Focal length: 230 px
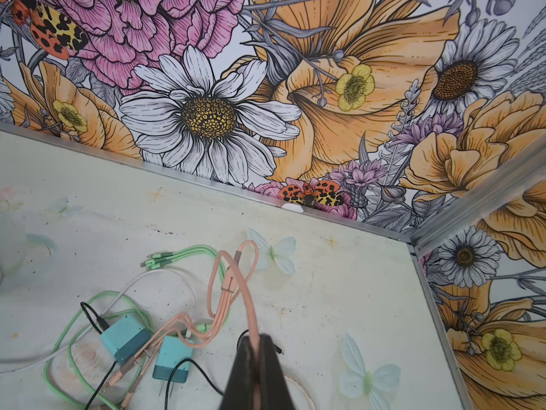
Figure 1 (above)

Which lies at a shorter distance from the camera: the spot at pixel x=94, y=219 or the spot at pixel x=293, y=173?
The spot at pixel x=94, y=219
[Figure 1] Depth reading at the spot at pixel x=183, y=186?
473 mm
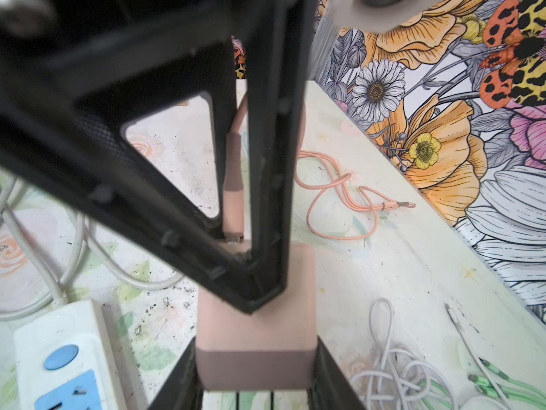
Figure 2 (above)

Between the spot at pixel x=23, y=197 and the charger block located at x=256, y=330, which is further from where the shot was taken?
The spot at pixel x=23, y=197
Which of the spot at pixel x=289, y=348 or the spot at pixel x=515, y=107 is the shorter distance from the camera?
The spot at pixel x=289, y=348
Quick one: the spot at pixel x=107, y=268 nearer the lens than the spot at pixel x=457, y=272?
Yep
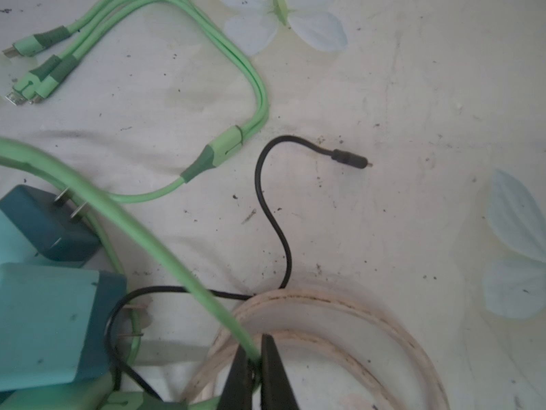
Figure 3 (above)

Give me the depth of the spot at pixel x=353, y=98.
161 mm
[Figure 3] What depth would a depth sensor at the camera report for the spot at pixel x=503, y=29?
186 mm
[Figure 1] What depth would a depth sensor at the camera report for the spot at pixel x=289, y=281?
417 mm
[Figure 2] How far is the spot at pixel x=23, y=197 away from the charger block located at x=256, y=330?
319 mm
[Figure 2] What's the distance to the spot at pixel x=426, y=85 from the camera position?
478 mm
